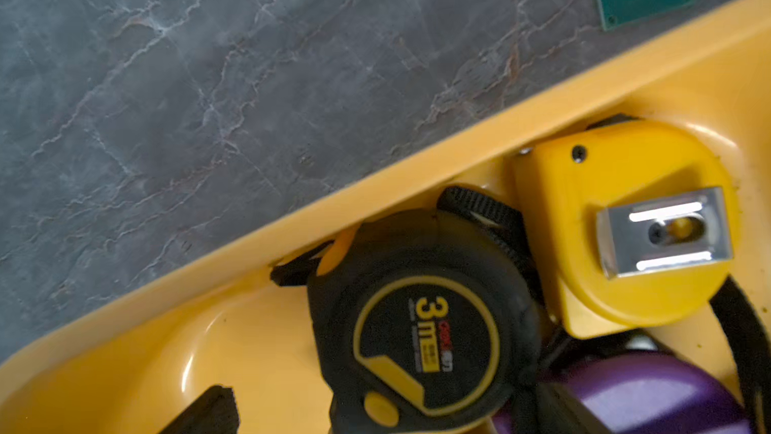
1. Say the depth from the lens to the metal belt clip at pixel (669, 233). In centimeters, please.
9.5
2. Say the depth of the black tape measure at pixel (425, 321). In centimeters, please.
9.2
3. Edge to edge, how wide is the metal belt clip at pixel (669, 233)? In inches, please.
0.7
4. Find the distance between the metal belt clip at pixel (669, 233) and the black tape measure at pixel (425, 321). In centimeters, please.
7.2
